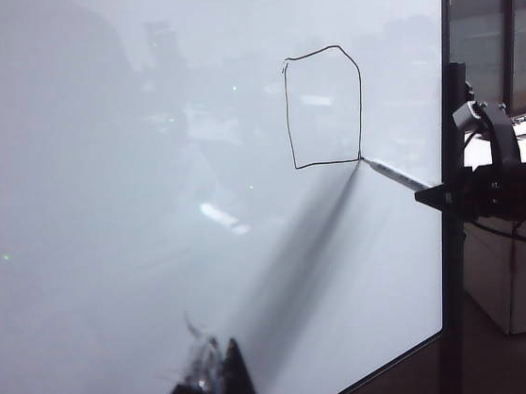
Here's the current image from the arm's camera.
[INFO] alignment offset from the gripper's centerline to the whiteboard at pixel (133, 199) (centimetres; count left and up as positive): 12.8, -15.2
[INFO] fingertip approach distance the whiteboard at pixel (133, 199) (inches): 12.6
